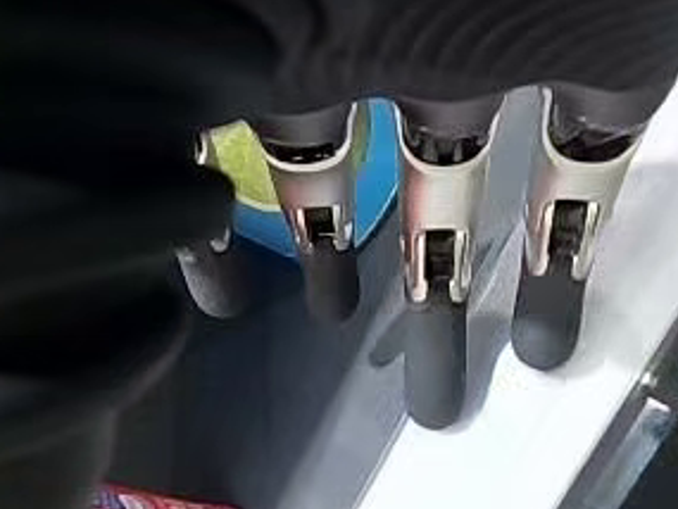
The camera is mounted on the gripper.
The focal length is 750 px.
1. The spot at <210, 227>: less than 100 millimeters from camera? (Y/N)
Y.
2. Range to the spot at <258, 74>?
64 millimeters.
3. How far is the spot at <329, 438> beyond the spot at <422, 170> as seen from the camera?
121 millimeters.
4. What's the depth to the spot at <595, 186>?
119 millimeters.
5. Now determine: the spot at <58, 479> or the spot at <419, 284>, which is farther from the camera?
The spot at <419, 284>.
